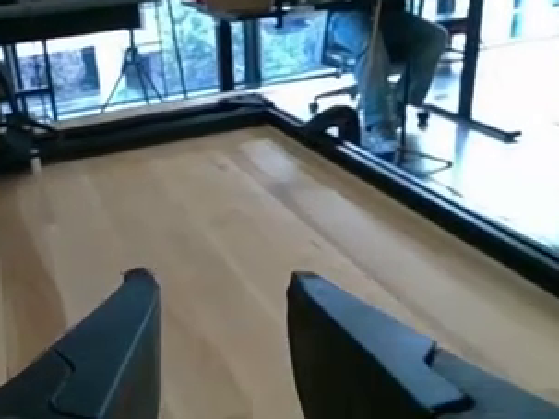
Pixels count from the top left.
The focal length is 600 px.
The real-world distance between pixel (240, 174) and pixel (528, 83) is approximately 386.0 cm.
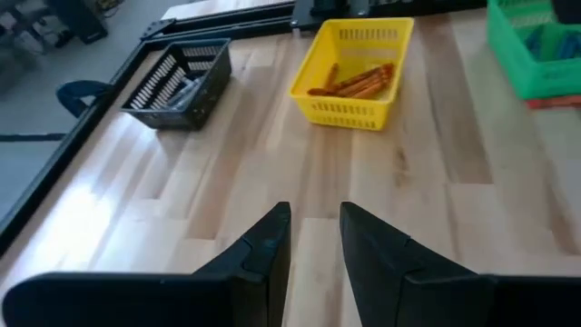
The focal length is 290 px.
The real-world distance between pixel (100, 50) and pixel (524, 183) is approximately 355.1 cm.
